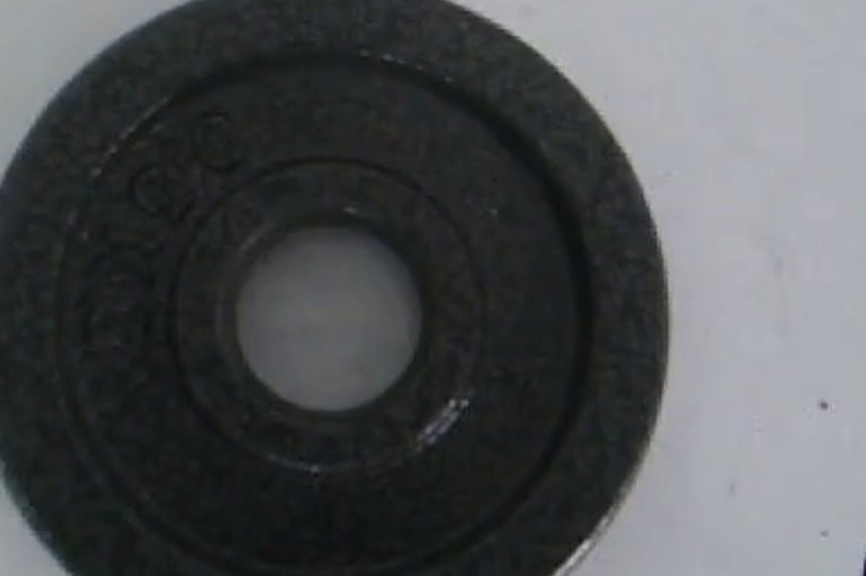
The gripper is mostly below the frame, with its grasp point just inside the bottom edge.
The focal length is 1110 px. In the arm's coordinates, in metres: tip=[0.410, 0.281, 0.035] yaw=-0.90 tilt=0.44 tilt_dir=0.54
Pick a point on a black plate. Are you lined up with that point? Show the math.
Black plate: at (322, 320)
Spot straight below the gripper: (384, 540)
Error right in the picture ≈ -0.008 m
Error up in the picture ≈ 0.028 m
Picture right, in the arm's axes = (cos(yaw), sin(yaw)) = (cos(-0.90), sin(-0.90)) = (0.622, -0.783)
Picture up, in the arm's axes = (-sin(yaw), cos(yaw)) = (0.783, 0.622)
Move = error right · picture right + error up · picture up = -0.008 · (0.622, -0.783) + 0.028 · (0.783, 0.622) = (0.017, 0.024) m
New position = tip + move = (0.410, 0.281) + (0.017, 0.024) = (0.427, 0.305) m
Length of the move = √(0.017² + 0.024²) = 0.029 m
Lined up (within 0.02 m)? 0.029 ≥ 0.02, so no
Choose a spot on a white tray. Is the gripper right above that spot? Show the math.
White tray: at (858, 124)
Spot straight below the gripper: (384, 540)
Error right in the picture ≈ 0.071 m
Error up in the picture ≈ 0.059 m
Picture right, in the arm's axes = (cos(yaw), sin(yaw)) = (cos(-0.90), sin(-0.90)) = (0.622, -0.783)
Picture up, in the arm's axes = (-sin(yaw), cos(yaw)) = (0.783, 0.622)
Move = error right · picture right + error up · picture up = 0.071 · (0.622, -0.783) + 0.059 · (0.783, 0.622) = (0.090, -0.019) m
New position = tip + move = (0.410, 0.281) + (0.090, -0.019) = (0.500, 0.262) m
Length of the move = √(0.090² + (-0.019)²) = 0.092 m
Lined up (within 0.02 m)? 0.092 ≥ 0.02, so no
